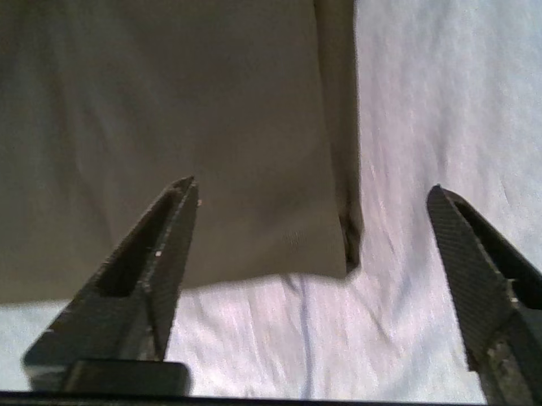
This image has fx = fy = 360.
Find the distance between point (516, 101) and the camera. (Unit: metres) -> 0.180 m
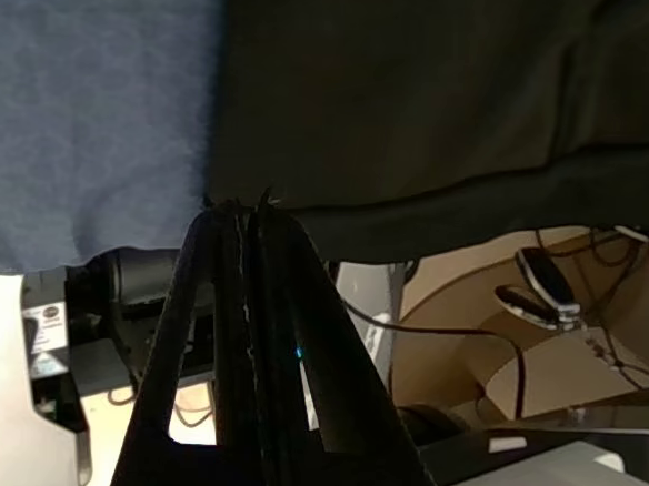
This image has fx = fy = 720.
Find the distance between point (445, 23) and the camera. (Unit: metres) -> 0.166 m
